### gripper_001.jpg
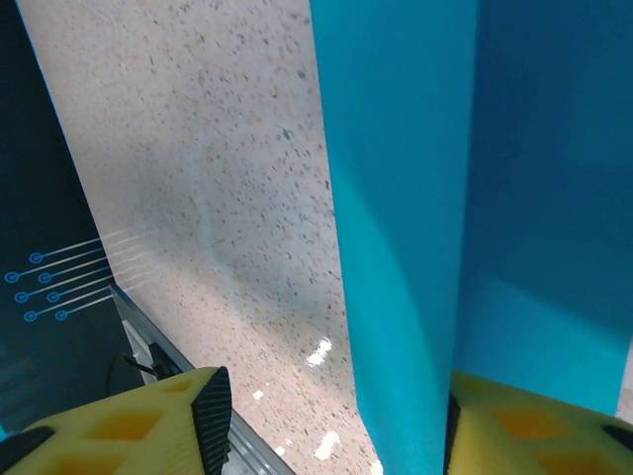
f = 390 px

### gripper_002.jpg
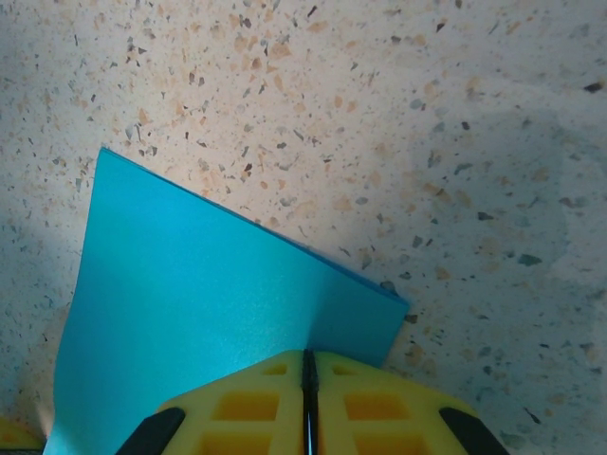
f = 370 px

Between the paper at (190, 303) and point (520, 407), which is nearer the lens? Point (520, 407).
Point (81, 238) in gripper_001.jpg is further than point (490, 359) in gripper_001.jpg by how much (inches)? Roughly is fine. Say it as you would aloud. Twenty-one inches.
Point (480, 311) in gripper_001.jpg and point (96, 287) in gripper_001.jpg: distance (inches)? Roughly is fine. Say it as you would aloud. Twenty-nine inches.
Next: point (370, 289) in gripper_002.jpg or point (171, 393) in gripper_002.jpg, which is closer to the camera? Point (370, 289) in gripper_002.jpg.
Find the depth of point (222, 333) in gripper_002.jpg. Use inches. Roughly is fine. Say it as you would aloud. Four inches.
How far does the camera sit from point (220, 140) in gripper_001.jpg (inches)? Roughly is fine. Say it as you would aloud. Eight inches.
